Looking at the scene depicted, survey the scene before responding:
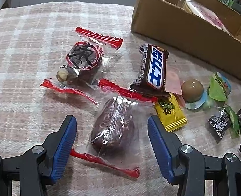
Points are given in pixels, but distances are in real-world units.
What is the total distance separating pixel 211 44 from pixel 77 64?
18.0 cm

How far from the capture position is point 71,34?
19.1cm

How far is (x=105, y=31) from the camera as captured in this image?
0.683ft

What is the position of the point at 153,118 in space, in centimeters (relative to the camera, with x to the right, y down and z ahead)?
(2.4, 1.5, 11.6)

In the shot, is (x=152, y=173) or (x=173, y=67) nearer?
(x=152, y=173)

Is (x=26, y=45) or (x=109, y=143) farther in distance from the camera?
(x=26, y=45)

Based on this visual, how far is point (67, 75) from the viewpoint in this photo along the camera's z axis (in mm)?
138

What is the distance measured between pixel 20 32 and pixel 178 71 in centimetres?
22.3

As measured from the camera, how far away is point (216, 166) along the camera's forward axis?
72 millimetres

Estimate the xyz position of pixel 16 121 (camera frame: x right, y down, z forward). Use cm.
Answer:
(-9.3, 2.4, 12.1)

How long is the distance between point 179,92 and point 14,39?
218 mm

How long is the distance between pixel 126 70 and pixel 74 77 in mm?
65

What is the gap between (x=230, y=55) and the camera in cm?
19.0

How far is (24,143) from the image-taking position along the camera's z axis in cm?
11.4

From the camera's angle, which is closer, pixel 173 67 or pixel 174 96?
pixel 174 96

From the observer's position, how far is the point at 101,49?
0.498 feet

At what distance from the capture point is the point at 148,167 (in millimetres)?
129
